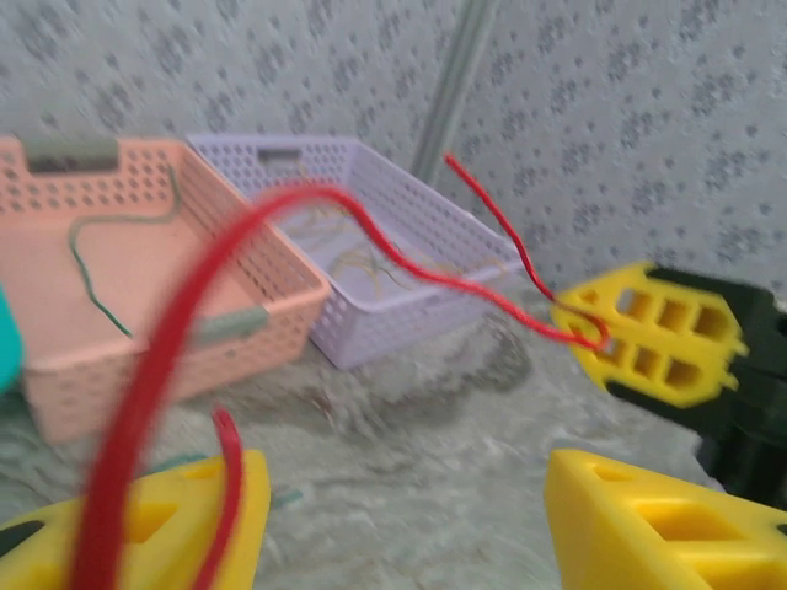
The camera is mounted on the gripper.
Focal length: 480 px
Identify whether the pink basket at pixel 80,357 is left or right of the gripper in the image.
Left.
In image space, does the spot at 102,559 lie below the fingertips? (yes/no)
Yes.
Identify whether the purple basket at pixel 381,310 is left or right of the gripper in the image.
Left.
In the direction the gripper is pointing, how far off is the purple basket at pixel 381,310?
Approximately 27.0 cm.
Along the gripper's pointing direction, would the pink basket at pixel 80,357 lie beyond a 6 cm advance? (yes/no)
Yes.
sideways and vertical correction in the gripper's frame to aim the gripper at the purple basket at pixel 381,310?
1.8 cm left; 10.3 cm down.
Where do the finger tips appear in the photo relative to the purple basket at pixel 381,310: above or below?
Below.
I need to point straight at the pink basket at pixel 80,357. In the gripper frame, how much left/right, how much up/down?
17.8 cm left; 7.1 cm down.
